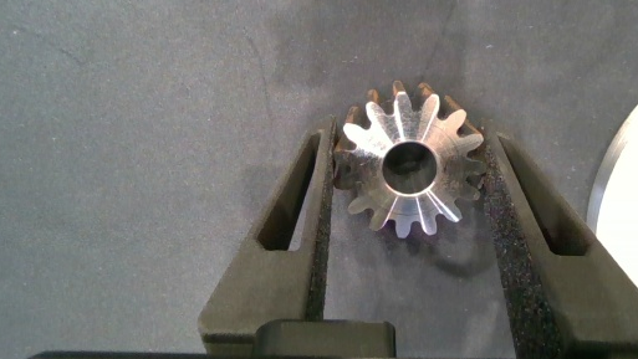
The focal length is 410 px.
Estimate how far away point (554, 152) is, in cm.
13.9
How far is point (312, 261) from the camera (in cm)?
7.5
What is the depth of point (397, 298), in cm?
15.3
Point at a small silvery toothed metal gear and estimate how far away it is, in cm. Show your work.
Position in the image: (406, 167)
Endpoints: (410, 97), (410, 231)
Apparent size = 231 - 97 = 134 px
Real size ~ 4.2 cm
Distance = focal length * real size / apparent size = 410 * 4.2 / 134 = 12.9 cm
